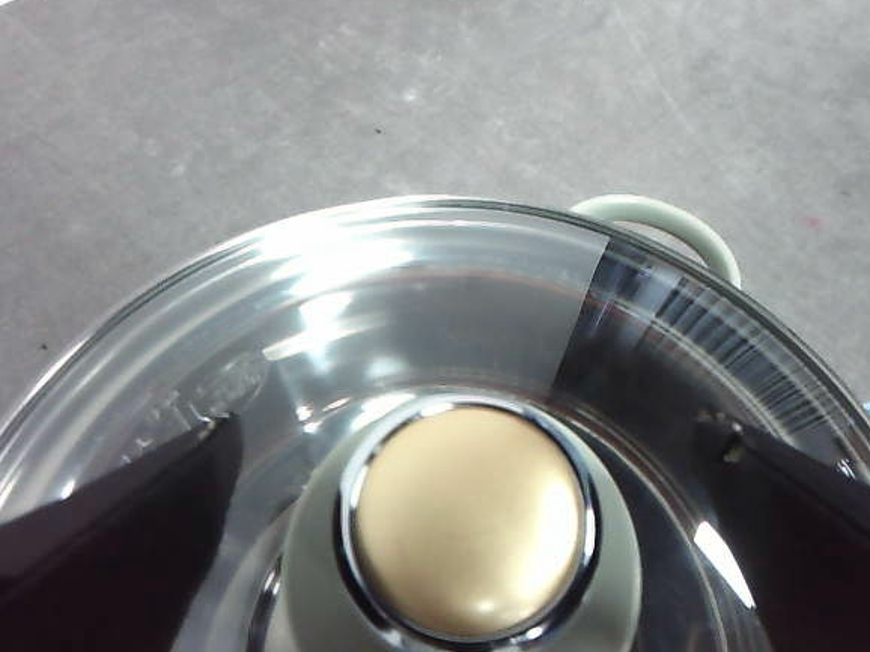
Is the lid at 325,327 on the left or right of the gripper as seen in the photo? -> left
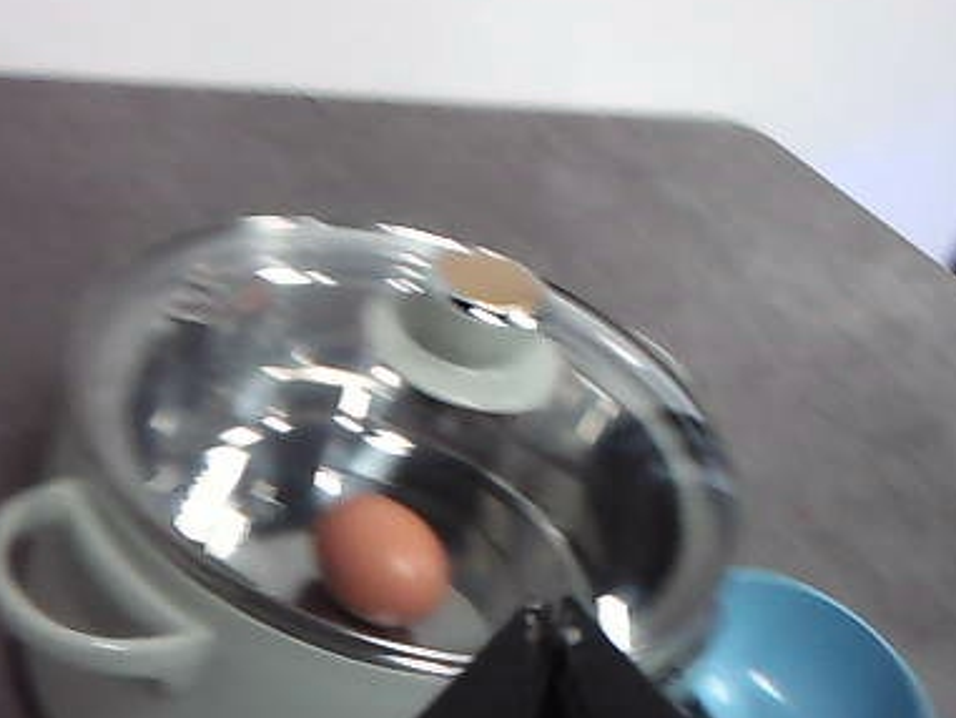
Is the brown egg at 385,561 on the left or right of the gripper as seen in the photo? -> left
